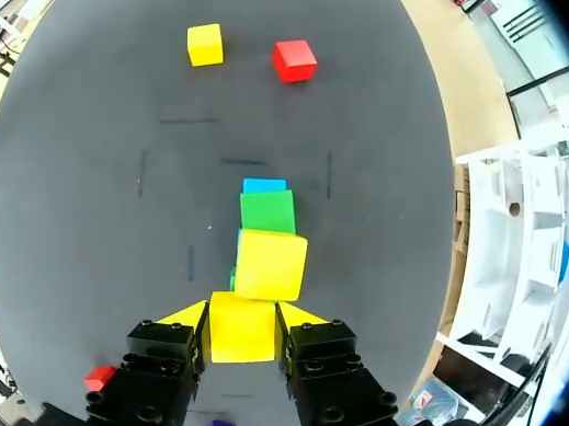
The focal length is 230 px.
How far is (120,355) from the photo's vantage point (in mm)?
158

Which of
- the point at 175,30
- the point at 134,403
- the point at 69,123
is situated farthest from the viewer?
the point at 175,30

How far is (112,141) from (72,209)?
78mm

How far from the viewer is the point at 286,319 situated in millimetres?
85

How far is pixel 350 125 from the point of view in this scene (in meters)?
0.208

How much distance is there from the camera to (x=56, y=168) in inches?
5.82

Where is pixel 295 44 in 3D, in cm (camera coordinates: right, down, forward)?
(1.6, -15.3, 17.0)

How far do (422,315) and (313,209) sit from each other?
19.4cm

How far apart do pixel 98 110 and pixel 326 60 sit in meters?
0.242

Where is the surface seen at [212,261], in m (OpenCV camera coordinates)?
(-0.059, 0.040, 0.181)

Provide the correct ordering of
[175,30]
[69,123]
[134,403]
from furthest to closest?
[175,30] > [69,123] > [134,403]

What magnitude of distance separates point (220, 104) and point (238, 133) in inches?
1.29

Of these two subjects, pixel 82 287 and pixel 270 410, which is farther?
pixel 270 410

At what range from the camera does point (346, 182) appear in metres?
0.205

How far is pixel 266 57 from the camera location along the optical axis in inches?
7.63

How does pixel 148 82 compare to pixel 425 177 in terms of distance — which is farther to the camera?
pixel 425 177

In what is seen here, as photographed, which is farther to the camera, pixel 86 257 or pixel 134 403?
pixel 86 257

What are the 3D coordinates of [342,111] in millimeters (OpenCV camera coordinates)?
(59, -99, 207)

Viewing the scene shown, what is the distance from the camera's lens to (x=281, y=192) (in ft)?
0.437

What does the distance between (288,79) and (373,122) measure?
94 mm

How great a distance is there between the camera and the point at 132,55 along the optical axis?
166 millimetres

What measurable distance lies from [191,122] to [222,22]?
13.5 cm

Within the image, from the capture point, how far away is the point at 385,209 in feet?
0.698
